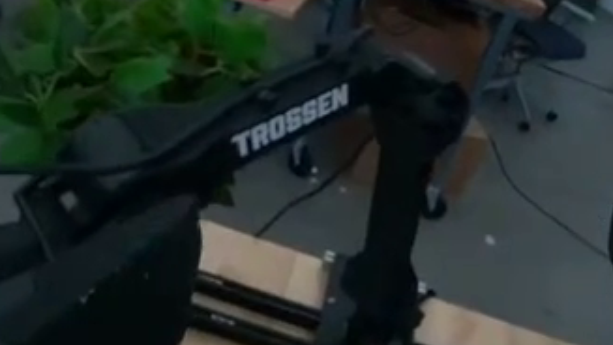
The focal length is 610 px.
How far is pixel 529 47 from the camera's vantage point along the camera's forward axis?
359.5 cm

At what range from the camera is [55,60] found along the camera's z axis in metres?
0.414

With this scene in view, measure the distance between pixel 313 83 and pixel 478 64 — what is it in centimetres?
210.2

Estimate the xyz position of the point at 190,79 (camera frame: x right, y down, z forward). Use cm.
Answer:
(-8.2, -6.7, 43.9)

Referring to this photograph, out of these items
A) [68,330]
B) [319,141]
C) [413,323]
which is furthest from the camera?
[319,141]

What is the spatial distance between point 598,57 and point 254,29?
5.396 meters

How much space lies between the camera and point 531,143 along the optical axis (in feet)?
11.678

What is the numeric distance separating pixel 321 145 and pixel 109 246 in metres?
2.677

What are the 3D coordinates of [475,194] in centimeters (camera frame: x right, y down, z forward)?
(82.3, 10.4, 290.9)

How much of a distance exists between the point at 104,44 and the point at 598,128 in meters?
4.250

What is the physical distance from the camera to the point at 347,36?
0.458 meters

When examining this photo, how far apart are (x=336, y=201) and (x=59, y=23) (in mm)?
2189

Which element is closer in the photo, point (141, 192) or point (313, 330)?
point (141, 192)

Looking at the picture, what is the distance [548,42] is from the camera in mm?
3602

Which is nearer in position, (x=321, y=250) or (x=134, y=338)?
(x=134, y=338)

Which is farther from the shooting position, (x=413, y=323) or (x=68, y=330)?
(x=413, y=323)

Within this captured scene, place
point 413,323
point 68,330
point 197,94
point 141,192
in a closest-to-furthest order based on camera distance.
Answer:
1. point 68,330
2. point 141,192
3. point 197,94
4. point 413,323

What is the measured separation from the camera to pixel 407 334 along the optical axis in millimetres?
727

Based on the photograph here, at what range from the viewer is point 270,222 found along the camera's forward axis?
2353mm

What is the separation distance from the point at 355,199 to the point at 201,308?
6.223ft

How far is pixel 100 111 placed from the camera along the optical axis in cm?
41.2

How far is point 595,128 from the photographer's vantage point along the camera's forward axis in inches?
159.74

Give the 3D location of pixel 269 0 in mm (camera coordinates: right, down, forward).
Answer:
(-125, -583, 2043)
